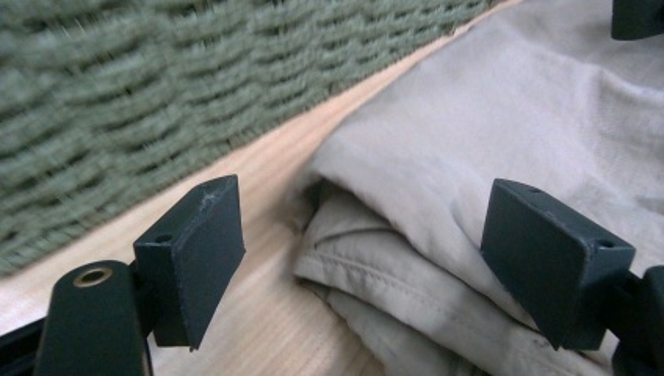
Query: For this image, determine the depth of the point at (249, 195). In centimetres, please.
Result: It's about 13.2 centimetres away.
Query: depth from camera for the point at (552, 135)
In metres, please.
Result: Around 0.156 metres.
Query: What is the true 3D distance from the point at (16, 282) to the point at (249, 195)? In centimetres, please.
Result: It's about 7.6 centimetres.
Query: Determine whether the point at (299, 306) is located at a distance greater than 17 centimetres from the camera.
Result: no
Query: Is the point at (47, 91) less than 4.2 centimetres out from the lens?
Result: no
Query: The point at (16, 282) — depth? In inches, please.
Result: Maybe 4.1 inches.
